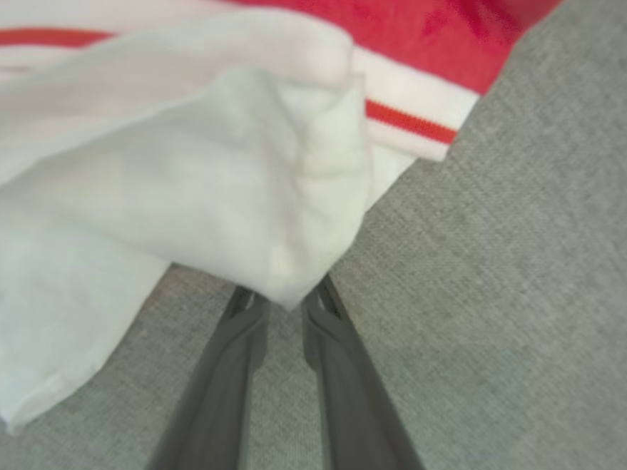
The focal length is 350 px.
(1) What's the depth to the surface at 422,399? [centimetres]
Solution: 10.5 cm.
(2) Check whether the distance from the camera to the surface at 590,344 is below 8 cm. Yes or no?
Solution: No.
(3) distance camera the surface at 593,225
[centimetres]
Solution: 10.0 cm.
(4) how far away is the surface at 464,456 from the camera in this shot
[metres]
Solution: 0.112 m.
